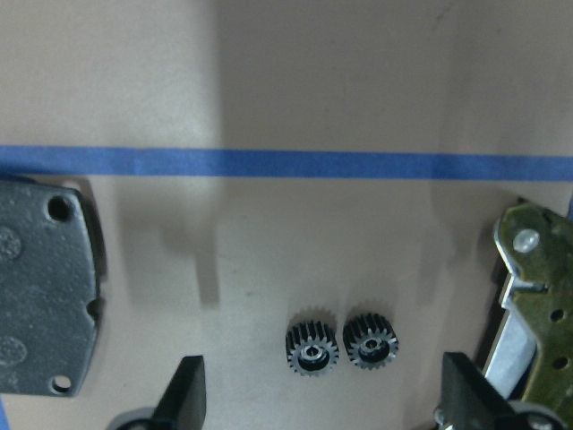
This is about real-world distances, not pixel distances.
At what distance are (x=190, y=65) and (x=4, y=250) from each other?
0.279 feet

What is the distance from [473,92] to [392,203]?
0.047 m

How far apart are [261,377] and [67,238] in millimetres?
98

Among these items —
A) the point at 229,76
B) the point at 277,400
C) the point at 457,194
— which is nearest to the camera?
the point at 229,76

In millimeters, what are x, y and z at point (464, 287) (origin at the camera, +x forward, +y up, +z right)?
(174, -29, 73)

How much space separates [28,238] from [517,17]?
0.175 meters

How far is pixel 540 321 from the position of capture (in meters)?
0.163

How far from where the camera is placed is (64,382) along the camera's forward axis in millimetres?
162

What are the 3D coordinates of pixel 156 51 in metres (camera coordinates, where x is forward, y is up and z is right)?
(0.127, 0.051, -0.041)

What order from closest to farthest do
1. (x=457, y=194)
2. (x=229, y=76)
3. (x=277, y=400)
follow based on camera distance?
(x=229, y=76)
(x=457, y=194)
(x=277, y=400)

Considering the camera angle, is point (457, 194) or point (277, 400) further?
point (277, 400)

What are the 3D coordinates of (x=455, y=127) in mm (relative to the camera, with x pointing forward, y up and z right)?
(147, 32, 59)

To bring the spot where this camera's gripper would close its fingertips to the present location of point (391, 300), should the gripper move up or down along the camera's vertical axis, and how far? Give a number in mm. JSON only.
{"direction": "up", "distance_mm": 23}

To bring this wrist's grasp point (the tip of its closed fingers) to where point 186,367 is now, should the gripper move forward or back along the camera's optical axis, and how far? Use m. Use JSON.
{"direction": "back", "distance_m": 0.025}

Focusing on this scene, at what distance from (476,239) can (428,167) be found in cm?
3.9

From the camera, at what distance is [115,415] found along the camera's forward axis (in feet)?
0.591

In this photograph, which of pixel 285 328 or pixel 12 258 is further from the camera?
pixel 285 328

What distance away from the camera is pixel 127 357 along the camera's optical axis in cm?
16.9

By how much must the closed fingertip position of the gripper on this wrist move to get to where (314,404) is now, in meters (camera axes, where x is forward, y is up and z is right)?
(0.031, -0.029, -0.001)

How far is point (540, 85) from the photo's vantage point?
145mm

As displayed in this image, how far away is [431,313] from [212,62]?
0.132 metres

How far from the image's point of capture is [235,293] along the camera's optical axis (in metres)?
0.163

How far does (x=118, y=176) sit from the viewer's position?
141mm

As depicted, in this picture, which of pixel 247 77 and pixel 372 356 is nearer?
pixel 247 77

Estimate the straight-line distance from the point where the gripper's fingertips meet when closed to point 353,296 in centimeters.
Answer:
3.0

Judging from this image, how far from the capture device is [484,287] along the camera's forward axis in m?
0.175

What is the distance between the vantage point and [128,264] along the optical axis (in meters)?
0.154
